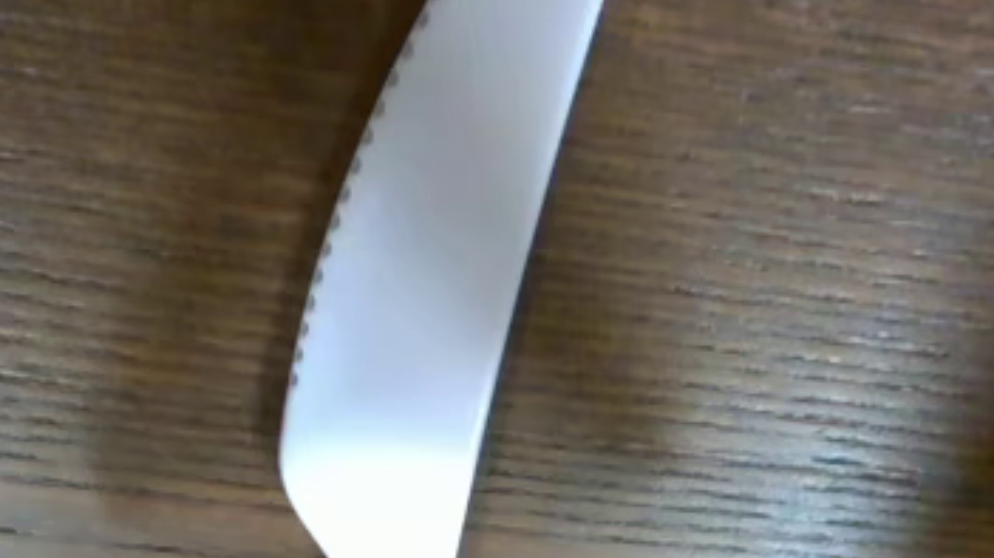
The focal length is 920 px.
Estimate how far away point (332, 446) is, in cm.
10.5
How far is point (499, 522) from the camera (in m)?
0.112
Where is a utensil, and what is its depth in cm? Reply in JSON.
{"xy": [429, 236], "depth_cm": 9.4}
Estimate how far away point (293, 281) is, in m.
0.099
